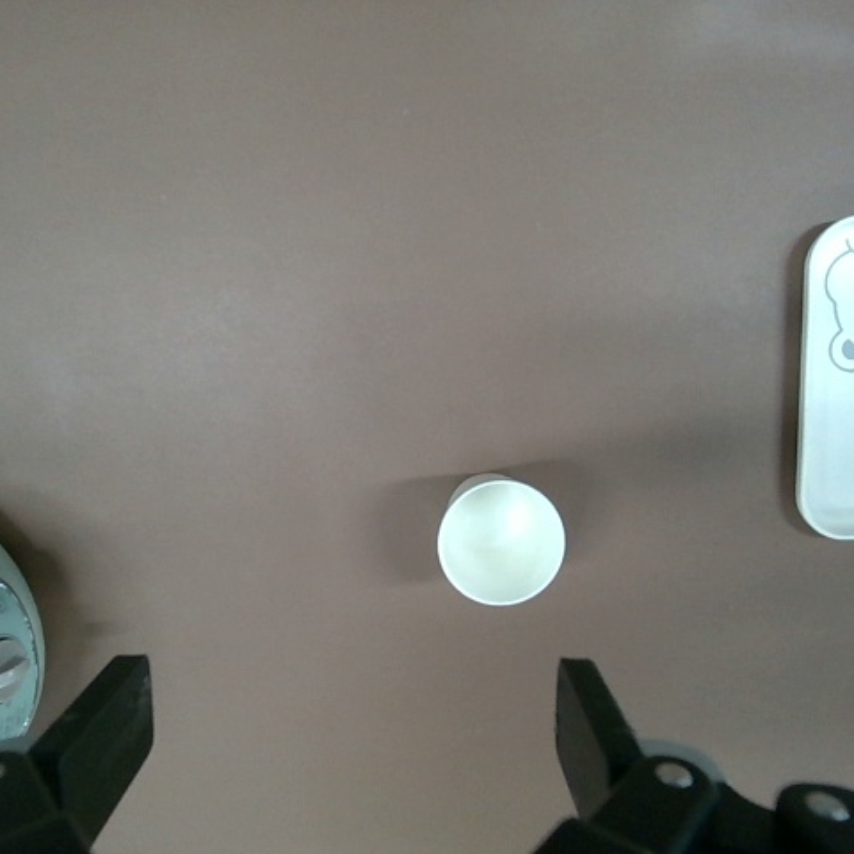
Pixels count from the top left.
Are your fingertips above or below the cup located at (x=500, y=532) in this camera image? below
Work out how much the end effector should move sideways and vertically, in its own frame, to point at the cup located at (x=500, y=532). 81 mm to the right and 32 mm down
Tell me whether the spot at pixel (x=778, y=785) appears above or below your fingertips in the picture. below
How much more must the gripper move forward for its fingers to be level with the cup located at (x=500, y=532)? about 307 mm
